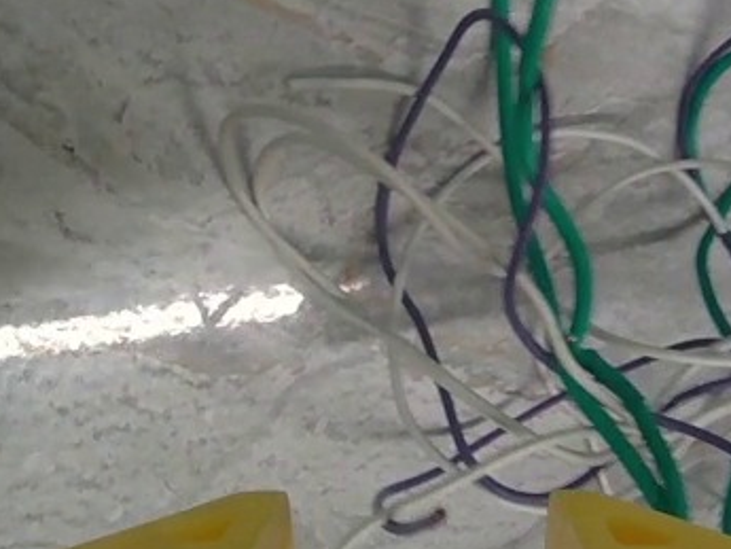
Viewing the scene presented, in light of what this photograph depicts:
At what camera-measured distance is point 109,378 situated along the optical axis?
0.435 feet

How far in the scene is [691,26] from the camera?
0.17 metres

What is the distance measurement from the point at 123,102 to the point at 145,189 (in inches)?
0.53

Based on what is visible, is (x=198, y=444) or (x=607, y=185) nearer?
(x=198, y=444)

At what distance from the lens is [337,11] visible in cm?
13.0

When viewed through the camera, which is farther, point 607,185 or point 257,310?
point 607,185

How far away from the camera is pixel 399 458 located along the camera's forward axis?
0.17 metres

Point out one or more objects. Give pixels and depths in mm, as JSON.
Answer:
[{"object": "table", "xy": [79, 333], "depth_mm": 128}]

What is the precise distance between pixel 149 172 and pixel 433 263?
58 millimetres

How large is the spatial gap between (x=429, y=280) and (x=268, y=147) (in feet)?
0.15

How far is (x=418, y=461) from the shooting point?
0.572ft

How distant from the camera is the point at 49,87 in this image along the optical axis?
0.11 m

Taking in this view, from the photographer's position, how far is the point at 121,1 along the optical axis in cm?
11.3

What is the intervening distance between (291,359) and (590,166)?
0.241 feet

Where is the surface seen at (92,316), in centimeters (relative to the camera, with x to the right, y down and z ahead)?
(-4.1, 0.6, 12.8)

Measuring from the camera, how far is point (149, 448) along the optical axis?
141 mm

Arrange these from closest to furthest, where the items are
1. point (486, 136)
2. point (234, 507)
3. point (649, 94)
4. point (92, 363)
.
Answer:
point (234, 507)
point (92, 363)
point (486, 136)
point (649, 94)

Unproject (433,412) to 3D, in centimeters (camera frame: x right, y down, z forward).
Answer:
(1.4, 2.8, 17.2)
